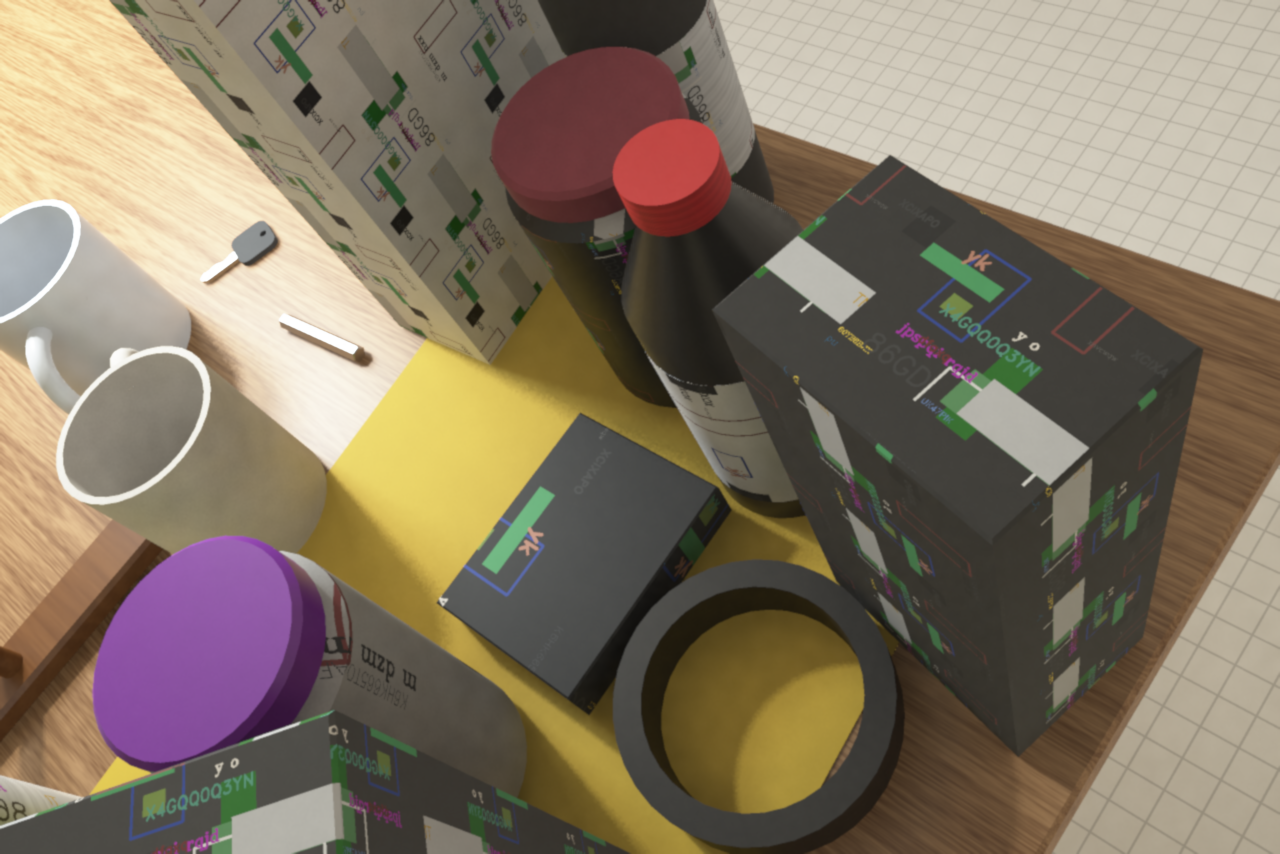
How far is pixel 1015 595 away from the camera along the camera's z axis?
0.235m

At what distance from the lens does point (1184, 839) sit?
3.637 feet

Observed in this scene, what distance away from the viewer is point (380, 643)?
31.5cm

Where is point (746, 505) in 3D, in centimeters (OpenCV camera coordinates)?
(4.1, 3.0, 41.9)

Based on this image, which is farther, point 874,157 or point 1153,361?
point 874,157

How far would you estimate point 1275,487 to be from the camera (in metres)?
1.246

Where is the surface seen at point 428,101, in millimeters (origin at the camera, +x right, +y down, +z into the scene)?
(-81, -124, 415)

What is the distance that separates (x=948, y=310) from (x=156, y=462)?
38.3 cm

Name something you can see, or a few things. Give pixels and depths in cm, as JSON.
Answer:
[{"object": "mug", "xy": [211, 473], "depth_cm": 42.9}, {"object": "box", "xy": [585, 558], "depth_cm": 41.0}]

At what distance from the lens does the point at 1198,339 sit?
1.309 ft

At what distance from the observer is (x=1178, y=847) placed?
1.107 metres

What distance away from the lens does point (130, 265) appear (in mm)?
547

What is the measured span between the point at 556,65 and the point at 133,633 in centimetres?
22.5

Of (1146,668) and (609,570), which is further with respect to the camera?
(609,570)

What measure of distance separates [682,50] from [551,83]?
5.6 cm

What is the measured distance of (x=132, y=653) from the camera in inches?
11.58

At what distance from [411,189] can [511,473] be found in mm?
125

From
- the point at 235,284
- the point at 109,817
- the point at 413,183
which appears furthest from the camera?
the point at 235,284
